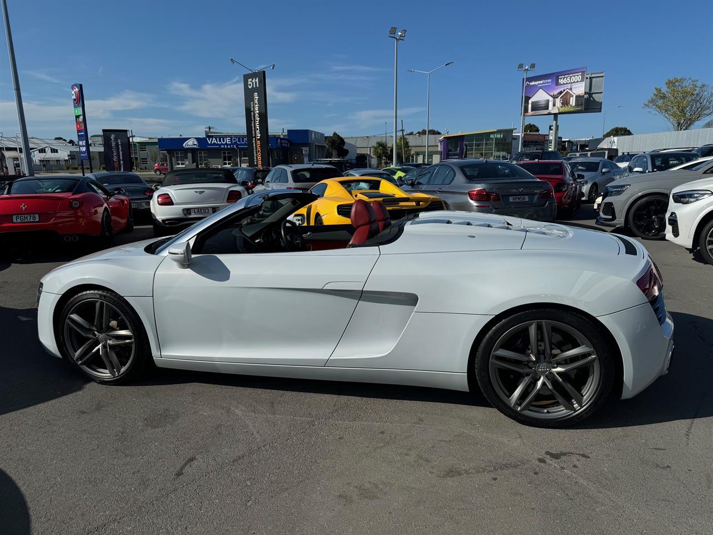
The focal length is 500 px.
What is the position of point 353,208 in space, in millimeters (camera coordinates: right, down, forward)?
(-22, -418, 3527)

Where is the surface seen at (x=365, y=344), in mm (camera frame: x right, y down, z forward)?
(55, 462, 2965)

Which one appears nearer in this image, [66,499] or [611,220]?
[66,499]

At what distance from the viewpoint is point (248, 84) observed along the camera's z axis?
3119 cm

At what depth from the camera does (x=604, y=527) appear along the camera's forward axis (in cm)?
207

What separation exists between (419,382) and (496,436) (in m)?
0.51

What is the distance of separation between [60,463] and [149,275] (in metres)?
1.20

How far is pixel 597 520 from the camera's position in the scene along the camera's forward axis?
211 centimetres

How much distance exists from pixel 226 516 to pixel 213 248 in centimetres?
182

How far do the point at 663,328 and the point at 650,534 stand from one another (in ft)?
3.75

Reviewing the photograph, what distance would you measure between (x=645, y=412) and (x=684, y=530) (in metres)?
1.05

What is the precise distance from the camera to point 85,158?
34000mm

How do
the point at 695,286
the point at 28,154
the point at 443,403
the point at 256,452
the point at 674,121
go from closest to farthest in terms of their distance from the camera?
the point at 256,452 → the point at 443,403 → the point at 695,286 → the point at 28,154 → the point at 674,121

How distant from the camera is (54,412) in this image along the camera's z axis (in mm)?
3182

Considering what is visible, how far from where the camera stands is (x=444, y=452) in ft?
8.66

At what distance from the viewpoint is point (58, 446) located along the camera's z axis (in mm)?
2777

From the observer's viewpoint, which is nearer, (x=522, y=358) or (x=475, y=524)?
(x=475, y=524)

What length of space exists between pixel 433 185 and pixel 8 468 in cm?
875

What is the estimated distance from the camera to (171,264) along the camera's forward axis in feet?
10.7

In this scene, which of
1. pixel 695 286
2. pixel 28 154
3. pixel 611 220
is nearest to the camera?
pixel 695 286

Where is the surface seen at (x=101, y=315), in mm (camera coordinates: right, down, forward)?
(-1764, 330, 3430)

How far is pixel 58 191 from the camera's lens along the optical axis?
325 inches

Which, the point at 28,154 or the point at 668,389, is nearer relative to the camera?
the point at 668,389
